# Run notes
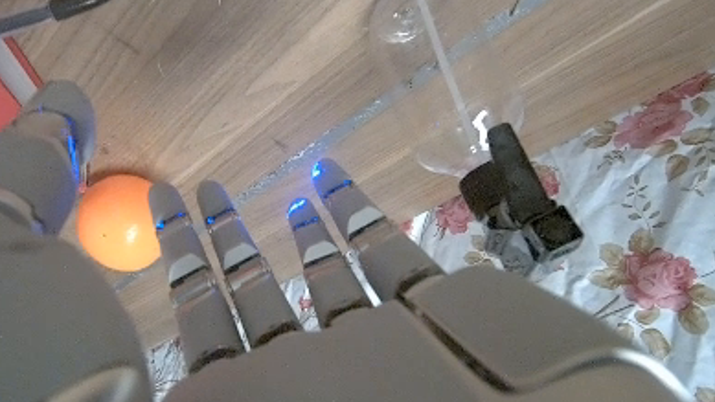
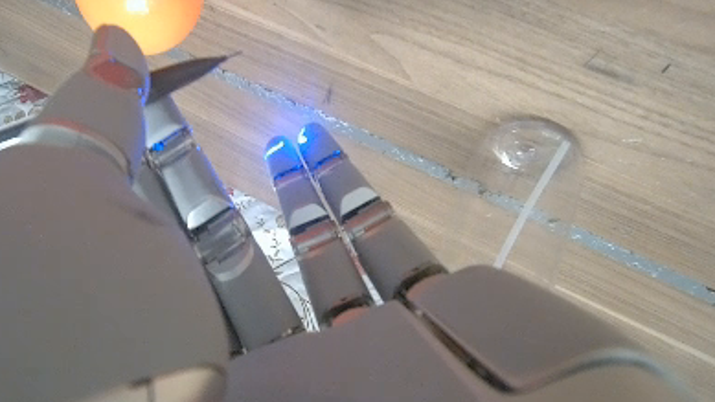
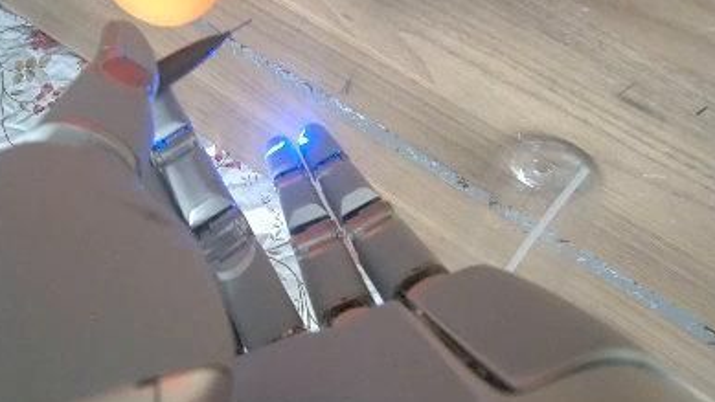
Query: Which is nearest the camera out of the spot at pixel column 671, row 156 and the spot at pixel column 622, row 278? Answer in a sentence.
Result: For the spot at pixel column 671, row 156 versus the spot at pixel column 622, row 278, closer to the camera is the spot at pixel column 671, row 156.
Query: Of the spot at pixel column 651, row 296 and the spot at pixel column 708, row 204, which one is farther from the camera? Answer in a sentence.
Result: For the spot at pixel column 708, row 204 versus the spot at pixel column 651, row 296, the deeper object is the spot at pixel column 651, row 296.
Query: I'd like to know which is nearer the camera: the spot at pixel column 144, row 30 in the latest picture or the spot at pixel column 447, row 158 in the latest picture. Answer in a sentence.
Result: Of the spot at pixel column 447, row 158 in the latest picture and the spot at pixel column 144, row 30 in the latest picture, the one nearer the lens is the spot at pixel column 447, row 158 in the latest picture.
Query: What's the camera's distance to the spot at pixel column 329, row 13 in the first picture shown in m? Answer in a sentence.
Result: Seen from the camera, the spot at pixel column 329, row 13 in the first picture shown lies at a depth of 0.273 m.
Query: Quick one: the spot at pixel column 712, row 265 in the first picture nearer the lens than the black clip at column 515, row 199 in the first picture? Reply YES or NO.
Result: NO.
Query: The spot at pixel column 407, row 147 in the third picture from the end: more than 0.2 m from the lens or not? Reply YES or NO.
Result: YES.
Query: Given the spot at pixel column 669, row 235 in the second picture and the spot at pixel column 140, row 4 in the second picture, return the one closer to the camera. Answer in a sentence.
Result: Of the spot at pixel column 669, row 235 in the second picture and the spot at pixel column 140, row 4 in the second picture, the lower depth value goes to the spot at pixel column 140, row 4 in the second picture.
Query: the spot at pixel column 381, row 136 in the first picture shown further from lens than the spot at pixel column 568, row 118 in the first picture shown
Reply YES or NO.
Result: NO.
